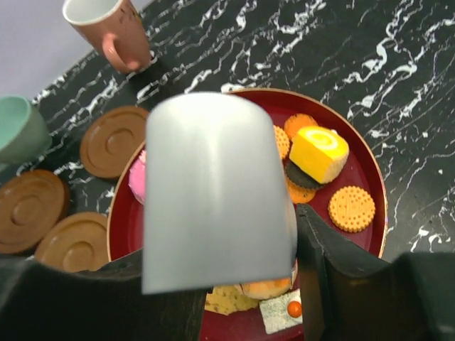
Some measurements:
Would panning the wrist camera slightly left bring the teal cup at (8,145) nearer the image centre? yes
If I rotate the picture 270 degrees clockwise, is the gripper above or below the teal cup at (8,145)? above
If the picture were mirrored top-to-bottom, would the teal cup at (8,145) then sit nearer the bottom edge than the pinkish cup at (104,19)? no
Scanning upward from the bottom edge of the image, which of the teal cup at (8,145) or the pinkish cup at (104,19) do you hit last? the pinkish cup
